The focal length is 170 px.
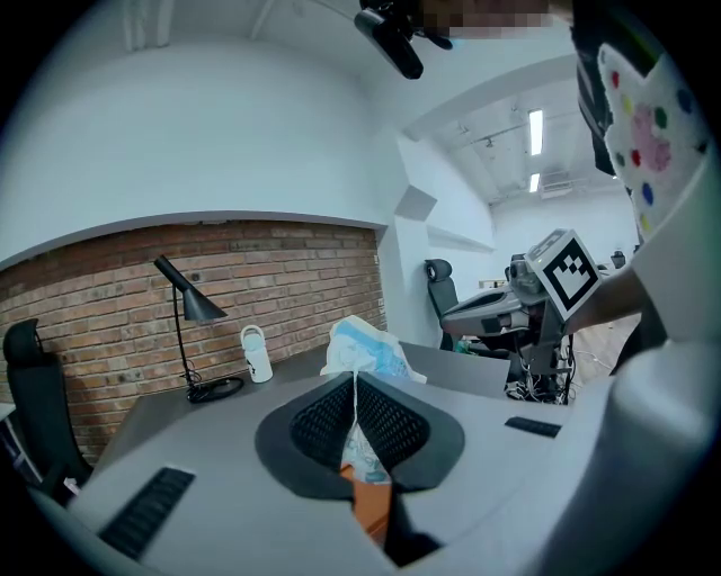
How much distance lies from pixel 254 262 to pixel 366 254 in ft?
2.349

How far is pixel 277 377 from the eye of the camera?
598 mm

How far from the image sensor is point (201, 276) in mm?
564

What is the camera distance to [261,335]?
60.1 centimetres

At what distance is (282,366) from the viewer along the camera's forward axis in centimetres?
69.3

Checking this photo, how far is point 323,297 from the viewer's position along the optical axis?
94.2cm

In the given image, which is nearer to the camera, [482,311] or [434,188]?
[482,311]

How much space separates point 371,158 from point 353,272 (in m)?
0.867

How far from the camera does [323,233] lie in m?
0.962

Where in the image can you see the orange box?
(371, 510)

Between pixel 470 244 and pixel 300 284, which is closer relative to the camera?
pixel 300 284

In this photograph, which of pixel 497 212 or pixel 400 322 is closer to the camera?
pixel 400 322

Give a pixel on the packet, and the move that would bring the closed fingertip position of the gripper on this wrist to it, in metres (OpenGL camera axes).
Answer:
(366,349), offset (-0.002, 0.007, -0.013)

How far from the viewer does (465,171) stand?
3169 millimetres

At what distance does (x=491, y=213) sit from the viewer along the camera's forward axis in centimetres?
461.1

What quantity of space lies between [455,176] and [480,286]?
2344 millimetres

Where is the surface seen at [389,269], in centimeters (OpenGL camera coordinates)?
(21.0, 12.8, -117.1)

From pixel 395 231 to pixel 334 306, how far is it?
0.634 metres

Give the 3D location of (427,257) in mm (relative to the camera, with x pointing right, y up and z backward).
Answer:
(545, 245, -1287)
